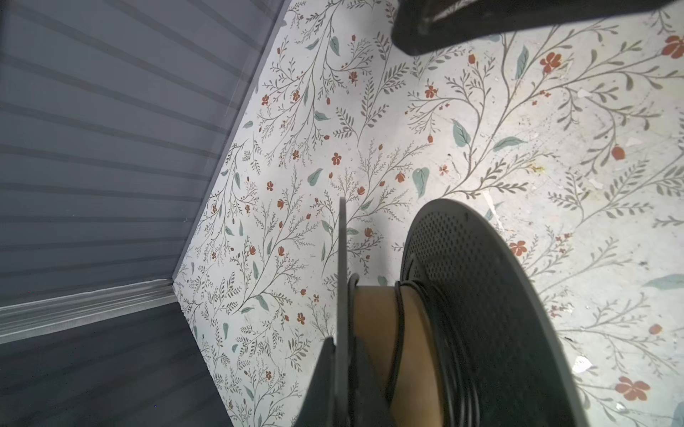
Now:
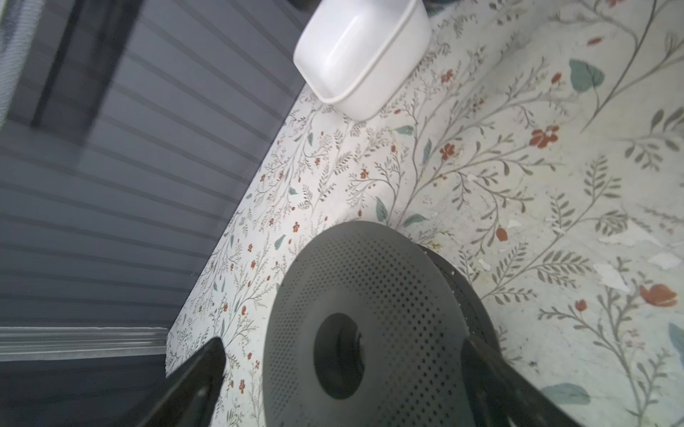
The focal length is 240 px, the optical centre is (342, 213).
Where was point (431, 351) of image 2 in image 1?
moved
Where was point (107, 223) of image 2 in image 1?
[67, 174]
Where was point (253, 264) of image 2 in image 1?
[281, 203]
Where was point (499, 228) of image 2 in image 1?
[616, 147]
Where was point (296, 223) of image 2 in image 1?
[336, 154]
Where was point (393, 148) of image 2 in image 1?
[472, 59]
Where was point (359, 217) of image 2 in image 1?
[430, 143]
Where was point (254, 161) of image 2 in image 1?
[241, 77]
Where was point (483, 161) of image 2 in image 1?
[599, 73]
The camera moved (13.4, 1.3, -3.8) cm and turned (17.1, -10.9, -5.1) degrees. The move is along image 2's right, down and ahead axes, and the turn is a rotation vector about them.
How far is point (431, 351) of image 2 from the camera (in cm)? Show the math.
In image 1: it moved, so can't triangulate
Depth by eye ≈ 13.9 cm
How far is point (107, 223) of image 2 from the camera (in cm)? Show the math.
In image 1: (67, 174)
Lens distortion: small
Corrected for the turn = (67, 174) rotated by (-17.1, 10.9, 5.1) degrees = (158, 228)
Shift in x = 158 − 107 = 51 px
Pixels from centre = 158 − 342 = -184 px
Depth = (focal length × move right − pixels from centre × move ahead) / shift = (240 × 13.4 − (-184) × (-3.8)) / 51 = (3216 − 699.2) / 51 = 2516.8 / 51 = 49.3 cm
